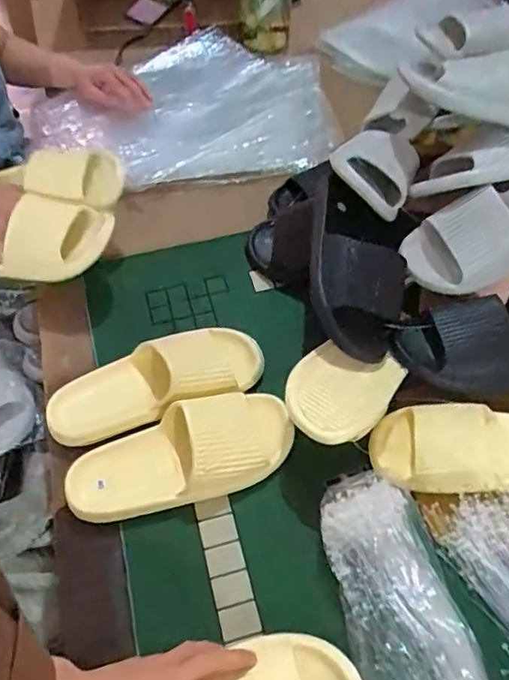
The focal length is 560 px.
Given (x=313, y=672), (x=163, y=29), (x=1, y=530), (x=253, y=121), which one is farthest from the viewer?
(x=163, y=29)

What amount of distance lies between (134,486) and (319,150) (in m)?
0.67

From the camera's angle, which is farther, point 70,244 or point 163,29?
point 163,29

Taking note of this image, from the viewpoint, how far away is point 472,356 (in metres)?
0.68

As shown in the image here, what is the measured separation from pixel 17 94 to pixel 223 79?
1.524ft

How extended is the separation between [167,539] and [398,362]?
335 millimetres

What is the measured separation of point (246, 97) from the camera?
1.08 meters

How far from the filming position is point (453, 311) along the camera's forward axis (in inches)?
27.39

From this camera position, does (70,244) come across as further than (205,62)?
No

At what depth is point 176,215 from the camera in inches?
40.00

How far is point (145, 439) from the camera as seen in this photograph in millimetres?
644

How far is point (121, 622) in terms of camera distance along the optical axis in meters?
0.56

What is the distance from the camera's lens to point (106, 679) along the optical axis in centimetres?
42.8

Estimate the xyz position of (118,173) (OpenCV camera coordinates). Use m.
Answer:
(-0.196, -0.239, 0.806)

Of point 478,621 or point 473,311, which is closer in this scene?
point 478,621

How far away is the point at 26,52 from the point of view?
3.998ft

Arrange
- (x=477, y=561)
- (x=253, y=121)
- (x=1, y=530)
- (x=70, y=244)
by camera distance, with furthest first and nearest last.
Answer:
1. (x=253, y=121)
2. (x=70, y=244)
3. (x=1, y=530)
4. (x=477, y=561)

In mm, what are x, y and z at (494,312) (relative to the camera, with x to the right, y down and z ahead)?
(289, -33, 686)

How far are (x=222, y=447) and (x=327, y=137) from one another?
2.025 ft

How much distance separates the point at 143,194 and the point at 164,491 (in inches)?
21.78

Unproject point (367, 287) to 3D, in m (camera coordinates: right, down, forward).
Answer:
(0.147, -0.067, 0.734)

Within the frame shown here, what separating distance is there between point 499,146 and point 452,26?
9.32 inches

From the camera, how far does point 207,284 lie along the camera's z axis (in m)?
0.82
